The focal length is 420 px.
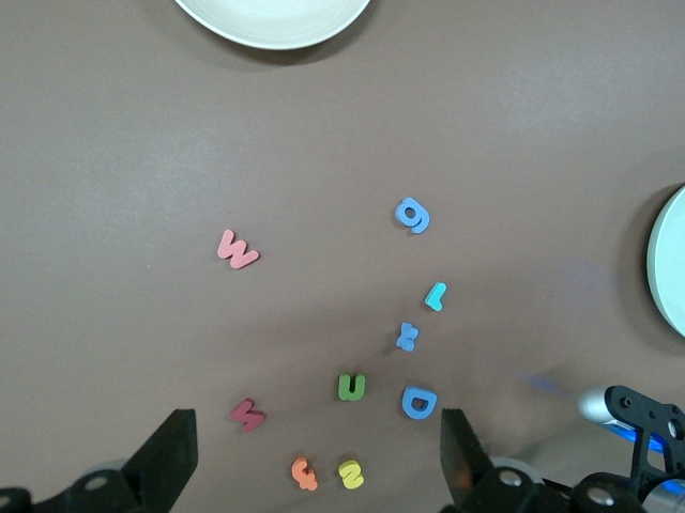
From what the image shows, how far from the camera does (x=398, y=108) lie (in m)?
0.393

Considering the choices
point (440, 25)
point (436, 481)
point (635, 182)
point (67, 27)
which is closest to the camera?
point (67, 27)

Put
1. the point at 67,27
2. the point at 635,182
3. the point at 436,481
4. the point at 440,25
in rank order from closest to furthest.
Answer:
1. the point at 67,27
2. the point at 440,25
3. the point at 436,481
4. the point at 635,182

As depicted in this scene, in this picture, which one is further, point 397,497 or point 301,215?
point 397,497

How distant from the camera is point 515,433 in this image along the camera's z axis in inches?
17.24

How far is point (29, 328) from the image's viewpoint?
34.1 centimetres

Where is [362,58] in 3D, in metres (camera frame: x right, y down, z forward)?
(0.015, -0.189, 0.383)

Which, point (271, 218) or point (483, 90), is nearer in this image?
point (271, 218)

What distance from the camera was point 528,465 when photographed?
0.443m

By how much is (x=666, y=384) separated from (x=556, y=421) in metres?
0.147

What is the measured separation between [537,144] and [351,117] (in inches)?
7.74

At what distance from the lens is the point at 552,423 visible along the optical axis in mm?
447

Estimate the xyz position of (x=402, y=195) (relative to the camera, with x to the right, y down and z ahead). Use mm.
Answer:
(55, -63, 398)

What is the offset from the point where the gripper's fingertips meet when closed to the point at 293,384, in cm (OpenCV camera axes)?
(-3.8, 5.3, 22.3)

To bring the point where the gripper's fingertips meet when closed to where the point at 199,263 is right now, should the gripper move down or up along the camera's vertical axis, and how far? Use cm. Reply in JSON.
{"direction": "up", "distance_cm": 6.0}

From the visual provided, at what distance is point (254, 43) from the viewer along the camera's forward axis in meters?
0.338

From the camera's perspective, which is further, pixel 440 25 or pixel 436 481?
pixel 436 481

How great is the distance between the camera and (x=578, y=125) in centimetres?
43.2

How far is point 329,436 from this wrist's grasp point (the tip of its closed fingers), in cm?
25.6

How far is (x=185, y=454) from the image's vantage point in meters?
0.141

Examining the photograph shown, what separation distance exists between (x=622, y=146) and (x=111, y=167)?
0.508 metres

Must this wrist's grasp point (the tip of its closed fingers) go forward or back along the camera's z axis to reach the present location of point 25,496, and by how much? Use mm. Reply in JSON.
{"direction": "back", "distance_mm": 66}

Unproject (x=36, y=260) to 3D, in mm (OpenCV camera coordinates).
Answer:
(-255, -1, 339)

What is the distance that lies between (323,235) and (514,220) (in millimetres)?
197

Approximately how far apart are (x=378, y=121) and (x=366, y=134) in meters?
0.017

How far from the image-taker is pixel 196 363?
368 mm

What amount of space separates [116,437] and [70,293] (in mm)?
131
